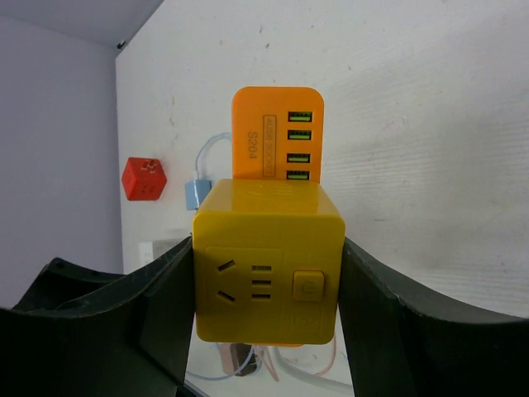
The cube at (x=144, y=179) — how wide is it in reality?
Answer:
Around 8.5 centimetres
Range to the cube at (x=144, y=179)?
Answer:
Around 57.8 centimetres
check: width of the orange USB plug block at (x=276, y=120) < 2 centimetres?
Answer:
No
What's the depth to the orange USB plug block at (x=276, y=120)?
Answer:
Around 16.1 centimetres
